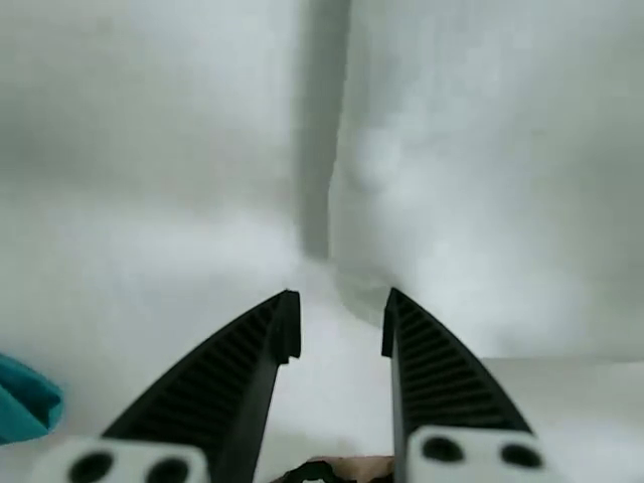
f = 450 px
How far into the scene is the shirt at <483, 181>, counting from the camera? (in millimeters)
141 millimeters
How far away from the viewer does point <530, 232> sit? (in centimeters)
15.3 centimeters
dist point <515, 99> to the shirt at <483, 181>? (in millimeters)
26 millimeters
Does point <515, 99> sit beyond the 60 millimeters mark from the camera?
Yes
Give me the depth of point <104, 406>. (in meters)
0.198 meters
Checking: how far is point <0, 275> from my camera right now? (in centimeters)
15.5 centimeters
